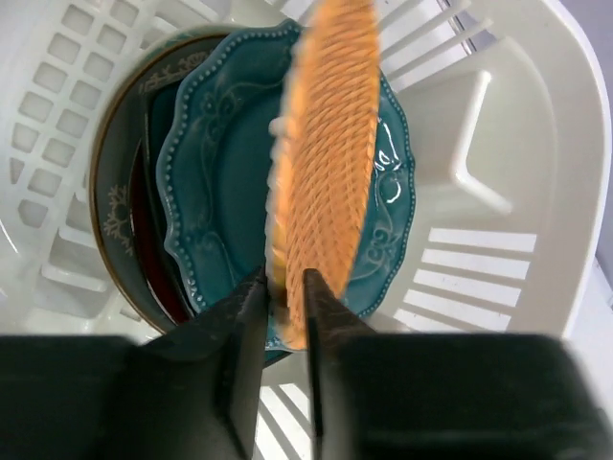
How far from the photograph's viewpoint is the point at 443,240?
348 millimetres

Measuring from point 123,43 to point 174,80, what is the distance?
0.348 feet

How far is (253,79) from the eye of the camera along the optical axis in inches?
8.26

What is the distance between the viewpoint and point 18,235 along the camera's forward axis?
24.3 centimetres

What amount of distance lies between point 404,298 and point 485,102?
18.1cm

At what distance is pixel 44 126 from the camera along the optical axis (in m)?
0.246

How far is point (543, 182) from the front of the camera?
0.282 meters

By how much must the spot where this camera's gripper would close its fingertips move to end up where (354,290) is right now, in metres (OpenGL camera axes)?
(0.046, -0.025, -0.124)

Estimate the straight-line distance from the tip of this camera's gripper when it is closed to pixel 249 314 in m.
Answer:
0.054

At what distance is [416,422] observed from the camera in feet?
0.098

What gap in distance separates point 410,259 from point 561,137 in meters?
0.159

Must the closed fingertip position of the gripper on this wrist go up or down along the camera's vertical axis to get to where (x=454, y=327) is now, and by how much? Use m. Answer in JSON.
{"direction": "down", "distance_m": 0.059}

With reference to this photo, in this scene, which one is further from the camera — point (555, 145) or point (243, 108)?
point (555, 145)

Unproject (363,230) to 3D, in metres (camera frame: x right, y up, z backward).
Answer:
(0.046, 0.002, -0.273)

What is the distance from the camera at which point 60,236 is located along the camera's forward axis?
0.218 m

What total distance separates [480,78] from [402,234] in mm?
131

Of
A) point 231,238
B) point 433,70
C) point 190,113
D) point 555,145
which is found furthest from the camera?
point 433,70

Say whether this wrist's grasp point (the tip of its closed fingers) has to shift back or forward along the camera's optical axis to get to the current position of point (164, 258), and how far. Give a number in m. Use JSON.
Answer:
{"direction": "forward", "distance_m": 0.046}

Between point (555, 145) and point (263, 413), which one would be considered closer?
point (263, 413)

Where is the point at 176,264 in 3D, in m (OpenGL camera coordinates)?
(-0.063, -0.016, -0.193)

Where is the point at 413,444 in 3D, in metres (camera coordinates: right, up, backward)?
(0.009, -0.016, -0.029)

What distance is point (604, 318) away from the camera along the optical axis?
1.910 feet

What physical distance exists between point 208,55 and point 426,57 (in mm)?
170

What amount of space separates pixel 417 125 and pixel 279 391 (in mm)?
245

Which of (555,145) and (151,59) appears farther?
(555,145)

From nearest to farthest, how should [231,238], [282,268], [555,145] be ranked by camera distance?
[282,268], [231,238], [555,145]

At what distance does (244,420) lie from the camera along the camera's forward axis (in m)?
0.083
